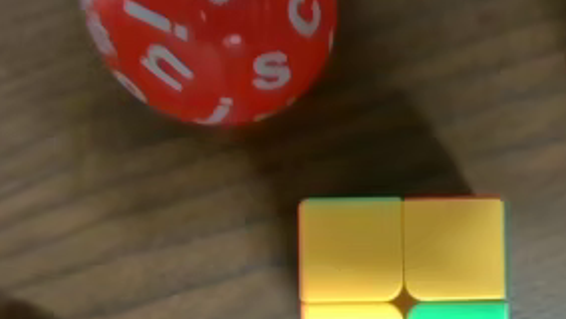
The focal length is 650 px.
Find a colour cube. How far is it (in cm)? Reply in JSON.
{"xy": [401, 280], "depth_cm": 15.4}
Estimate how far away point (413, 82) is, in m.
0.20
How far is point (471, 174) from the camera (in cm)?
20.3
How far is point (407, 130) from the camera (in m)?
0.20
